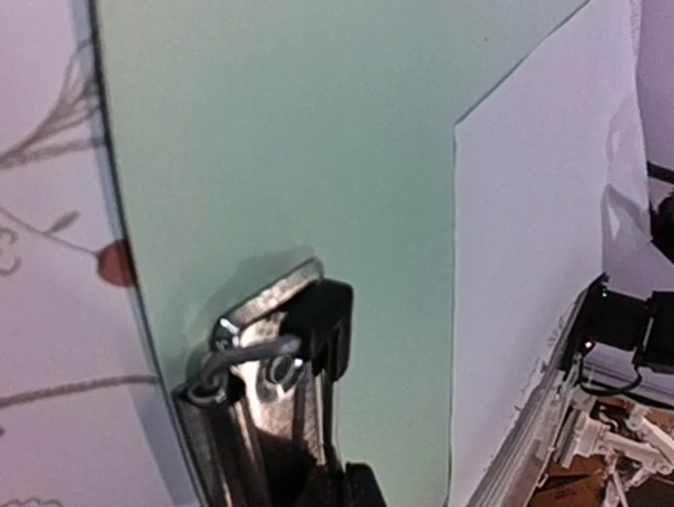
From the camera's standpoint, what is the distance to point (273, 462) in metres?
0.074

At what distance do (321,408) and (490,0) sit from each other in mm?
99

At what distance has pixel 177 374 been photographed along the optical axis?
6.4cm

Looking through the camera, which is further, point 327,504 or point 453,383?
point 453,383

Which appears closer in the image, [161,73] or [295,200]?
[161,73]

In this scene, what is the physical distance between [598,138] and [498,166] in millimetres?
193

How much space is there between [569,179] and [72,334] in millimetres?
244

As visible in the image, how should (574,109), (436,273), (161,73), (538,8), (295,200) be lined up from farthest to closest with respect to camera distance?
(574,109), (538,8), (436,273), (295,200), (161,73)

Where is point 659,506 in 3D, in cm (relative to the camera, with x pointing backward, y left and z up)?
(-273.2, -206.8, -167.6)

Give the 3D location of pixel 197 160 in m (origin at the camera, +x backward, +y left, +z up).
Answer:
(-0.058, 0.016, 0.010)

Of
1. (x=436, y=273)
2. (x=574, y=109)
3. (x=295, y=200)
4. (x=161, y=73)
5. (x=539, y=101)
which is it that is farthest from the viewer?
(x=574, y=109)

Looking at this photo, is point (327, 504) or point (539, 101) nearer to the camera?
point (327, 504)

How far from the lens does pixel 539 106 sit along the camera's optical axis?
0.555 ft

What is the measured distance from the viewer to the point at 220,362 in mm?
65

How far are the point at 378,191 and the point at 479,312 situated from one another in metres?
0.090

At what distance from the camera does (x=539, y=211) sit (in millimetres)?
203

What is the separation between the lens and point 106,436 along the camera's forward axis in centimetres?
5.7

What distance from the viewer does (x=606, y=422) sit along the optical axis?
48.99 inches

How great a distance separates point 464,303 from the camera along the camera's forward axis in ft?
0.499

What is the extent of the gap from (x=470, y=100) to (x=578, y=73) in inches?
5.14

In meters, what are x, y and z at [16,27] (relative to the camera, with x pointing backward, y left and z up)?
(-0.036, 0.027, 0.019)

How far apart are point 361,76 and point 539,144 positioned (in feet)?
0.404

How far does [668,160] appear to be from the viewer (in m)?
0.615
